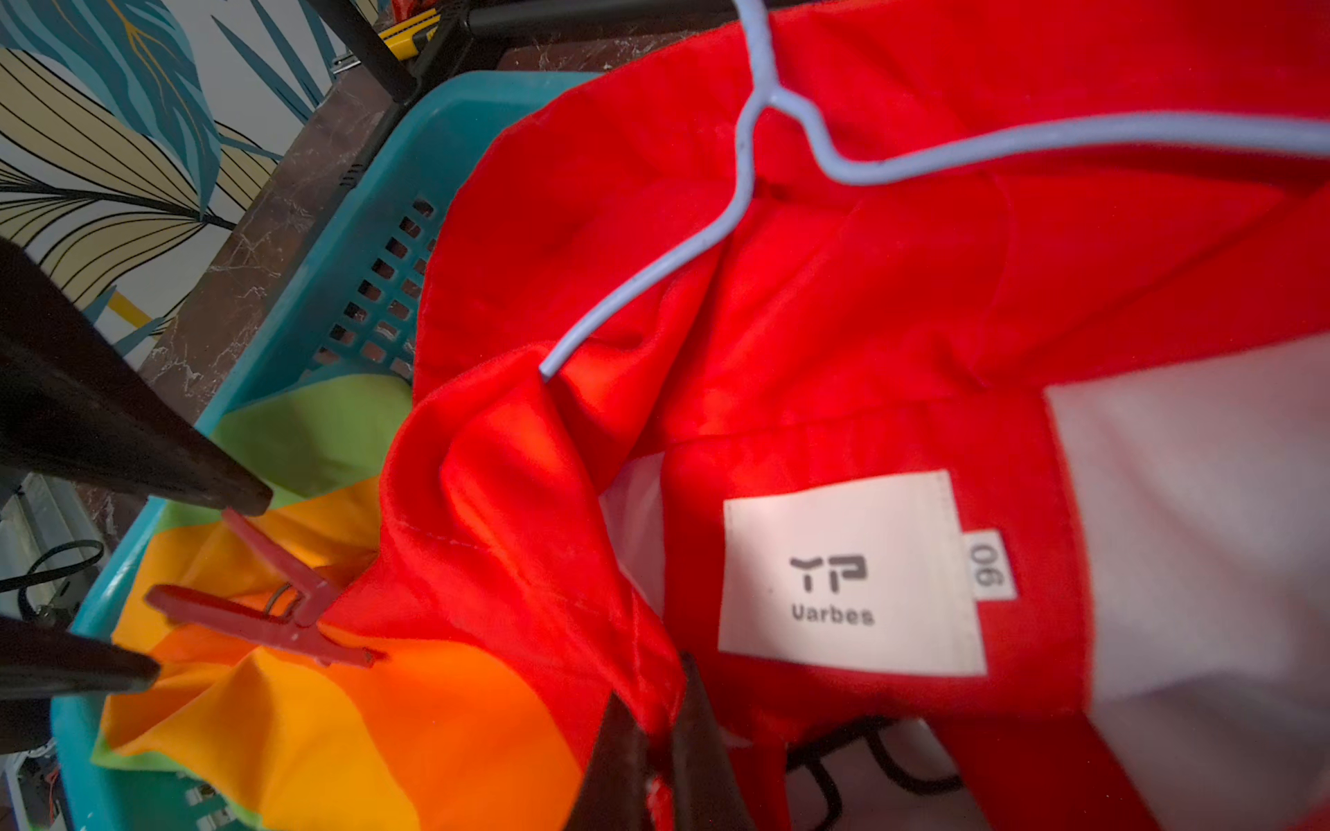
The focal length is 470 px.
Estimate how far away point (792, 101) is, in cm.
9.8
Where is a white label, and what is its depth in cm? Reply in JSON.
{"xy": [847, 573], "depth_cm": 10.1}
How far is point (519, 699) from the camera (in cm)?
11.4
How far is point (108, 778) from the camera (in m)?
0.138
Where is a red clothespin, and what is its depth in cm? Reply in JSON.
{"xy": [288, 633], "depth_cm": 12.7}
